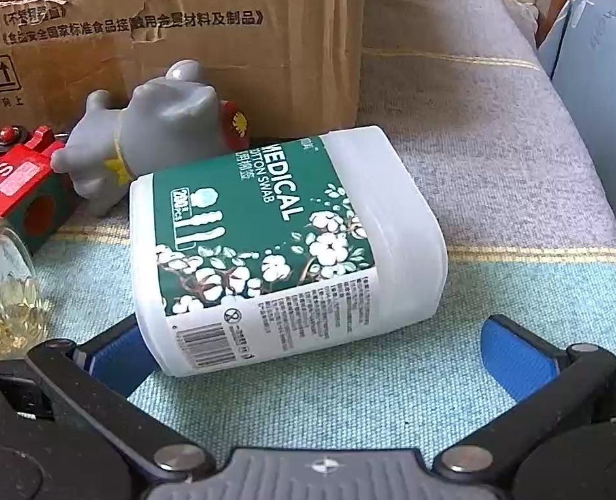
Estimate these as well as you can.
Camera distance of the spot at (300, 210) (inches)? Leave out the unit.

5.1

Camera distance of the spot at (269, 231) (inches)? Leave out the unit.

4.9

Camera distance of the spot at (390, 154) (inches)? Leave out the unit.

5.7

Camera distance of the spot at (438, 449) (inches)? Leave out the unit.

5.1

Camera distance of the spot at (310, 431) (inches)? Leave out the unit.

5.2

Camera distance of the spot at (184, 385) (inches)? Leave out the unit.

5.6

